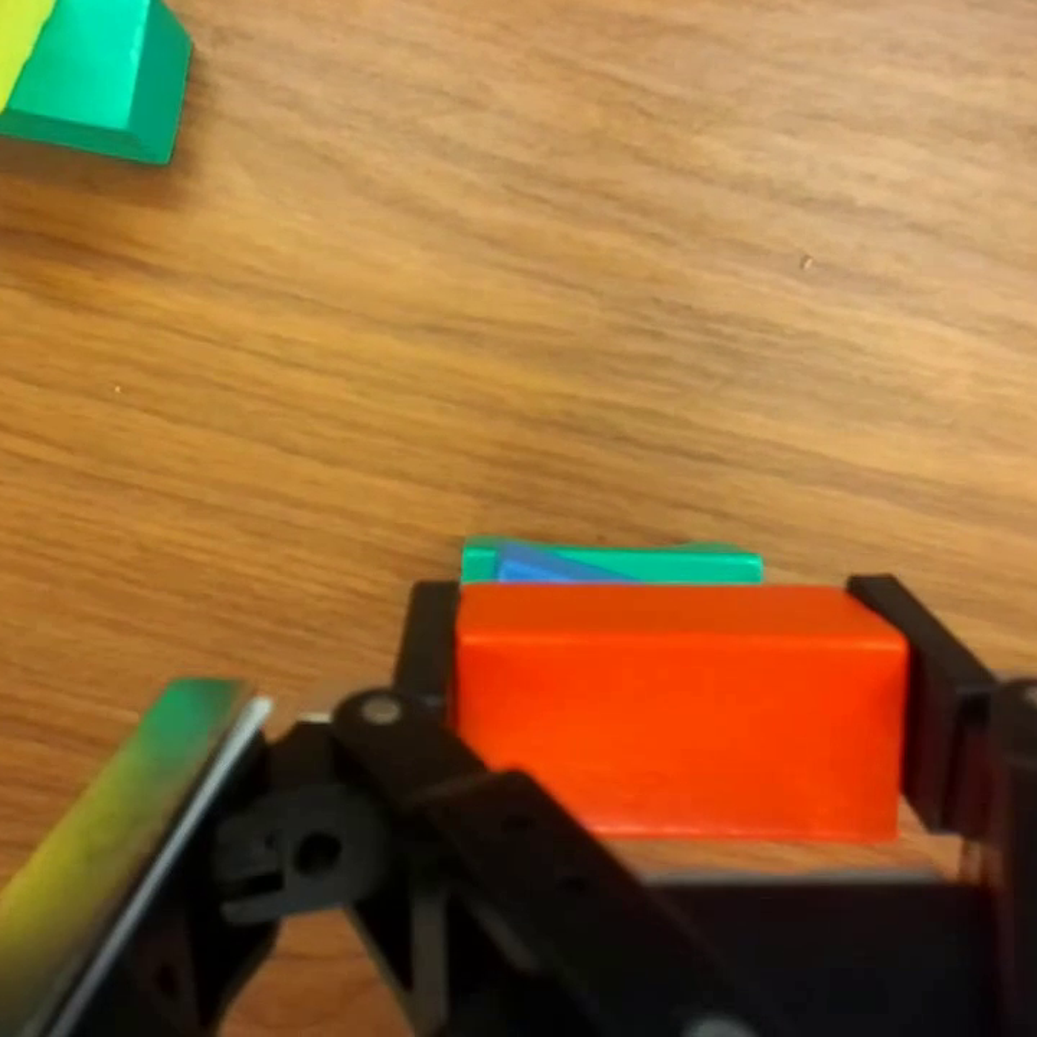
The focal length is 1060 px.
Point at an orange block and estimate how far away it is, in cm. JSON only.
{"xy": [684, 720], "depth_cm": 14.0}
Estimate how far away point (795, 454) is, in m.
0.241
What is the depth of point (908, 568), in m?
0.242
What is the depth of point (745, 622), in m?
0.144
